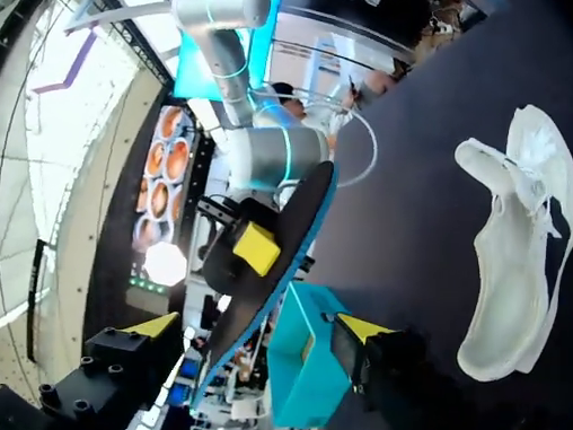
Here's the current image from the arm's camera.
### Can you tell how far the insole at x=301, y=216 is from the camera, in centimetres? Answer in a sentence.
The estimated depth of the insole at x=301, y=216 from the camera is 14.5 cm.

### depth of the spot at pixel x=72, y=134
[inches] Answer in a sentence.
From where the picture was taken, the spot at pixel x=72, y=134 is about 125.6 in away.

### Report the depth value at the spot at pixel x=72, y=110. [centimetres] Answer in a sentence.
From where the picture was taken, the spot at pixel x=72, y=110 is about 290.2 cm away.

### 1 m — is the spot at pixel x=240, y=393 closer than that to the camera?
no

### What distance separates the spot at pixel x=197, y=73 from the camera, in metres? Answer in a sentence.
The range from the camera to the spot at pixel x=197, y=73 is 1.412 m.

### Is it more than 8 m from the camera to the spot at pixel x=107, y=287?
no

